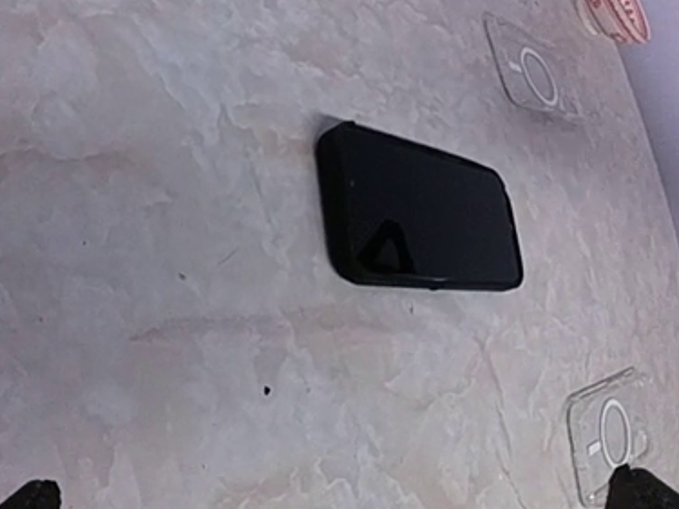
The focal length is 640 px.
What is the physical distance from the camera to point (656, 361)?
1.805 ft

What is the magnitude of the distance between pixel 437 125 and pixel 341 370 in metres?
0.174

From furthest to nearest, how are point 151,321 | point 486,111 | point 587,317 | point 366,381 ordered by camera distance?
point 587,317 > point 486,111 > point 366,381 > point 151,321

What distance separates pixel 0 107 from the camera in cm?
18.9

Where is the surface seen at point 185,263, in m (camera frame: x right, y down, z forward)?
(-0.055, 0.004, 0.227)

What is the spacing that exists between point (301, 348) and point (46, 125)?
13.0cm

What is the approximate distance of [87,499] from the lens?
0.587 feet

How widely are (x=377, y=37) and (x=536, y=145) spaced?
179 millimetres

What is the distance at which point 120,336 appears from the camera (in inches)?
7.95

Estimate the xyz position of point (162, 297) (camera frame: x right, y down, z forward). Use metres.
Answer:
(-0.062, 0.016, 0.217)

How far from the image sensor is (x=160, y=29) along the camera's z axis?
0.802 feet

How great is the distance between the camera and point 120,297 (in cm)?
20.6

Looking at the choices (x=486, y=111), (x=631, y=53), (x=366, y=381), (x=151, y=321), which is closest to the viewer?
(x=151, y=321)

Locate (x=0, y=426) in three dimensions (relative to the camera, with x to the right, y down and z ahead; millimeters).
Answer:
(-99, 52, 166)

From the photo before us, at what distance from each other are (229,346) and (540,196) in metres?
0.296

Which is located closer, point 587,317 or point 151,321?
point 151,321

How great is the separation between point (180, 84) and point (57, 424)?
140 millimetres

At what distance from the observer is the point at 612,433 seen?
0.443 metres

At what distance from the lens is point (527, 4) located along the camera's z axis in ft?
1.820

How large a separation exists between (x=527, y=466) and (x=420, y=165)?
0.605 ft

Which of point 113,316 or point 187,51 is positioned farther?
point 187,51

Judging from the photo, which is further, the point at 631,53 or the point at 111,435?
the point at 631,53

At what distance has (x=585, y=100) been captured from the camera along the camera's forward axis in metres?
0.587
